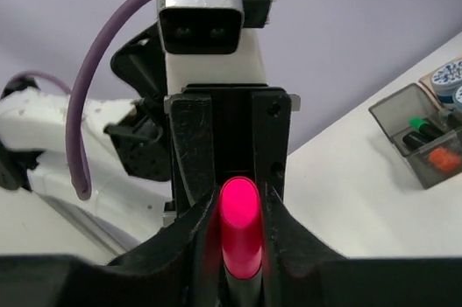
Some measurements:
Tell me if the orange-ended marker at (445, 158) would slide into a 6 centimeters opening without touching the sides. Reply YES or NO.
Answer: YES
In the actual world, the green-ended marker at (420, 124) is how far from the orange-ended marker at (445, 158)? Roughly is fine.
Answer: 10 centimeters
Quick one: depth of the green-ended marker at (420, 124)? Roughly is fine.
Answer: 51 centimeters
